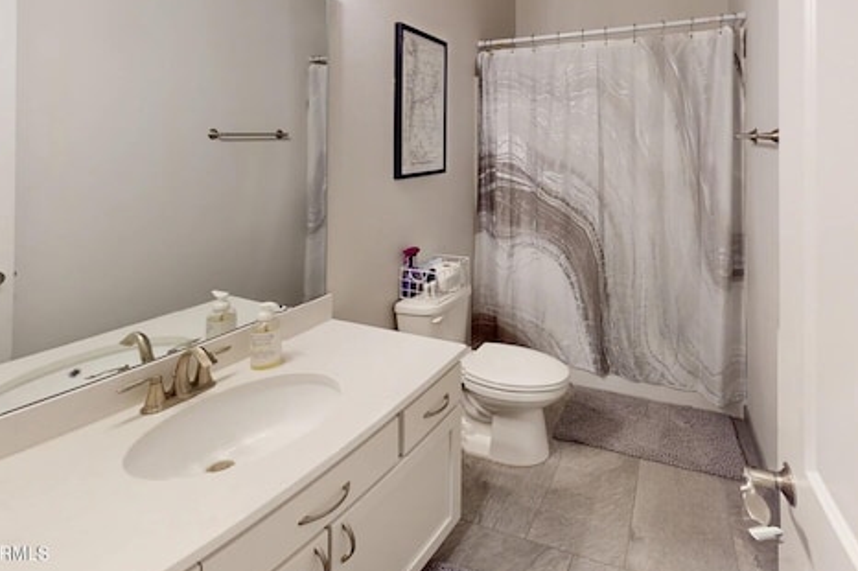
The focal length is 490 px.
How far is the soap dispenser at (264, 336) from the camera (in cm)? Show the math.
Edge pixels: (266, 302), (266, 369)
Physical span ≈ 18.3 cm
Apparent span = 369 - 302 = 67 px
Distance = focal length × physical span / apparent span = 490 × 18.3 / 67 = 133.8 cm
